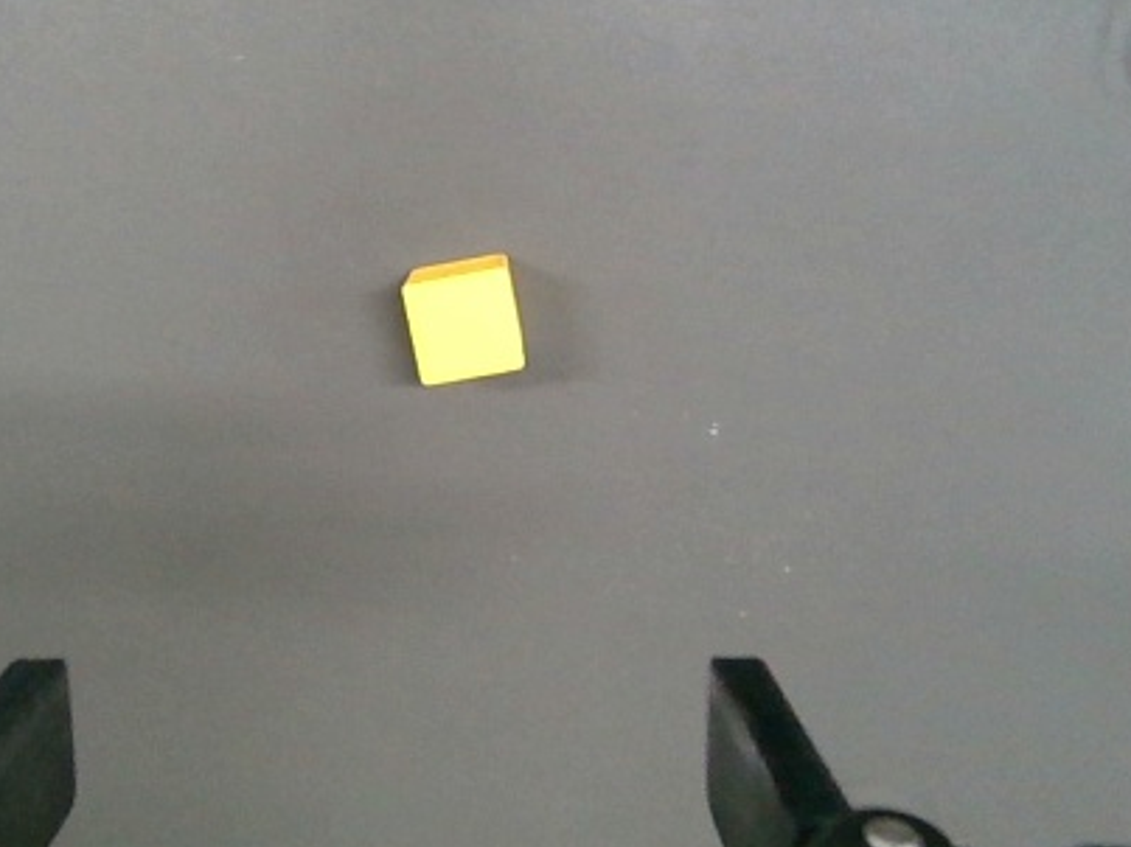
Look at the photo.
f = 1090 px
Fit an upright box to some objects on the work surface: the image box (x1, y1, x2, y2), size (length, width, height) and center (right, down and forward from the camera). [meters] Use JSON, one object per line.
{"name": "yellow cube", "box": [401, 255, 525, 387], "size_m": [0.053, 0.051, 0.053], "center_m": [-0.049, -0.053, 0.531]}

